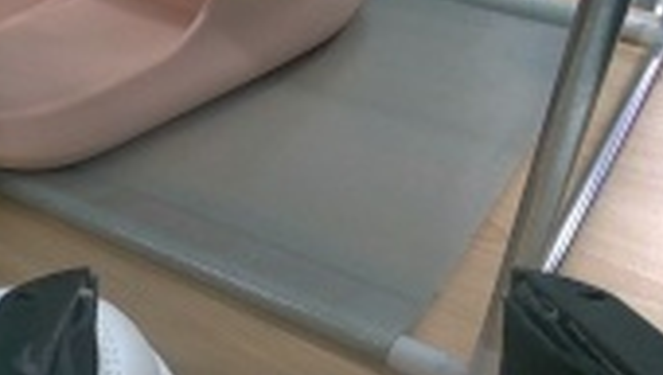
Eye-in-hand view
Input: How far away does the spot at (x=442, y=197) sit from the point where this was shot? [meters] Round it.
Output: 0.34 meters
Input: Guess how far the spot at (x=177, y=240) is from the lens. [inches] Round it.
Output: 12 inches
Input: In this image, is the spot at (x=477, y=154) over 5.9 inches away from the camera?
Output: yep
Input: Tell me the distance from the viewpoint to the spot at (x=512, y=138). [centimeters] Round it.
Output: 37 centimeters
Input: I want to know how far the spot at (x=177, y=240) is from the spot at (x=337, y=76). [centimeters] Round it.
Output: 13 centimeters
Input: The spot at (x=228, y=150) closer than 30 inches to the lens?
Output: yep
